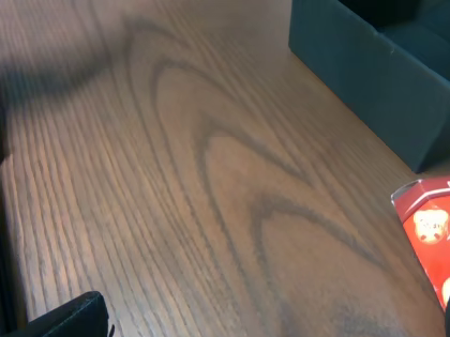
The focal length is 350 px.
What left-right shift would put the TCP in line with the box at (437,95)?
right: 10.9 cm
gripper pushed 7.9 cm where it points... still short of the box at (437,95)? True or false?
true
